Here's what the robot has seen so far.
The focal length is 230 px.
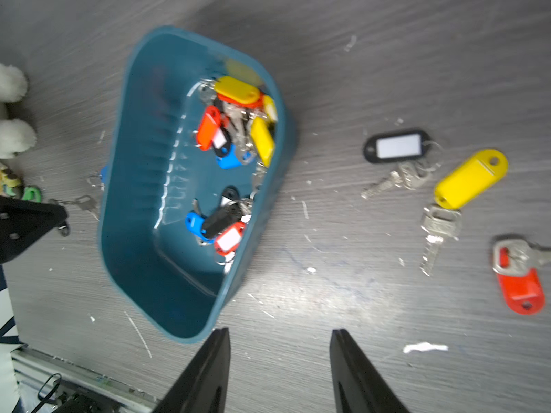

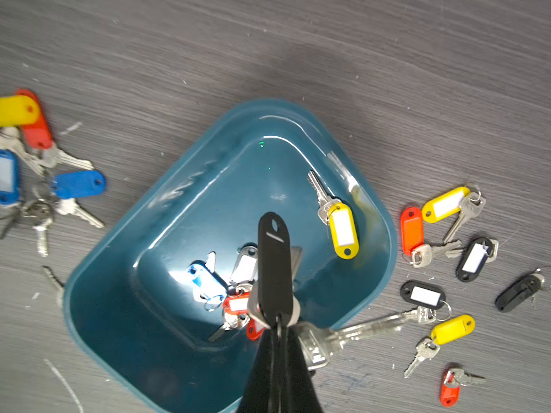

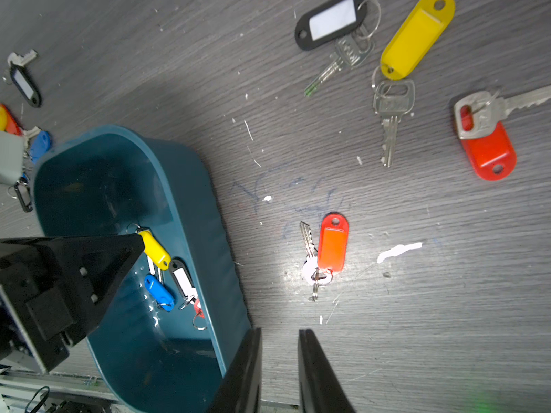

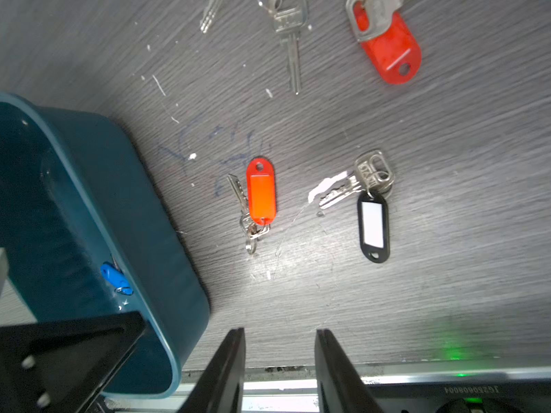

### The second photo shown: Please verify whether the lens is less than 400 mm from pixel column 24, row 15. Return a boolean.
true

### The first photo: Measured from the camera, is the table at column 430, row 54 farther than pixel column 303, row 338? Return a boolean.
false

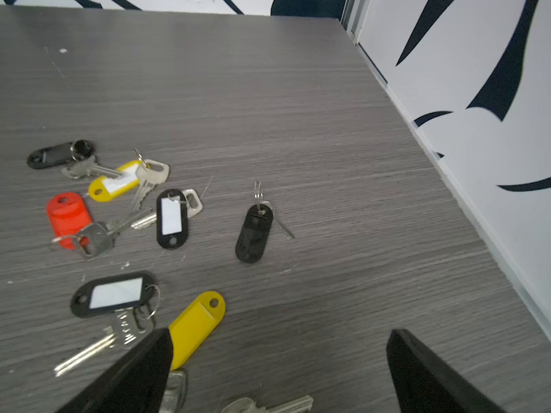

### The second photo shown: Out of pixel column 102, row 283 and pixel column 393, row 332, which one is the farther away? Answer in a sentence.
Of the two, pixel column 102, row 283 and pixel column 393, row 332, the farther is pixel column 393, row 332.

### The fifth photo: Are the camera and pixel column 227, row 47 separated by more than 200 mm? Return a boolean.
true

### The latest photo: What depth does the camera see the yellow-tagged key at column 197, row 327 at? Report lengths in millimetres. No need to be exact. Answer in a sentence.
The camera's distance to the yellow-tagged key at column 197, row 327 comes out to 150 mm.

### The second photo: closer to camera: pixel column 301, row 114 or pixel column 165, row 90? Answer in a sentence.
Checking pixel column 301, row 114 against pixel column 165, row 90, the one with less depth is pixel column 301, row 114.

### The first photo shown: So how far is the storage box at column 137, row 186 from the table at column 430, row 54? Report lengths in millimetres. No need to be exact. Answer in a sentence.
A straight line from the storage box at column 137, row 186 to the table at column 430, row 54 would be 297 mm long.

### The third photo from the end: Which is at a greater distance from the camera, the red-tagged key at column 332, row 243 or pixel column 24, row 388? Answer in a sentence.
Depth comparison of the red-tagged key at column 332, row 243 and pixel column 24, row 388: the farther is pixel column 24, row 388.

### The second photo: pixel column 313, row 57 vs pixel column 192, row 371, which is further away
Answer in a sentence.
Comparing pixel column 192, row 371 and pixel column 313, row 57, the more distant object is pixel column 192, row 371.

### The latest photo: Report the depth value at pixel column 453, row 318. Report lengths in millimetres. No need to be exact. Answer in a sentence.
Pixel column 453, row 318 lies at roughly 169 mm from the camera.

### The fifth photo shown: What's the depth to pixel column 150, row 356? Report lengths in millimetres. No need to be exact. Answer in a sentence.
Pixel column 150, row 356 has a depth from the camera of 78 mm.

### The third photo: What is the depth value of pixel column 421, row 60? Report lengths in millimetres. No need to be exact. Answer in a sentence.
Relative to the camera, pixel column 421, row 60 sits at a depth of 143 mm.

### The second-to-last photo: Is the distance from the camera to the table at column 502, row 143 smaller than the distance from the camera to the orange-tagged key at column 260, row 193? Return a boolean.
true

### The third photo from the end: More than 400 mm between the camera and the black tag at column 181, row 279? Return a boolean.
false

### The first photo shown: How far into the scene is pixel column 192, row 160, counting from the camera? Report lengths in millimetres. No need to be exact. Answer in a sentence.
Pixel column 192, row 160 appears at a camera distance of 277 mm.

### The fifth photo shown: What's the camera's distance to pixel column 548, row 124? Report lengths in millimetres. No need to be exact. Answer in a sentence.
Looking through the camera, pixel column 548, row 124 is about 202 mm away.

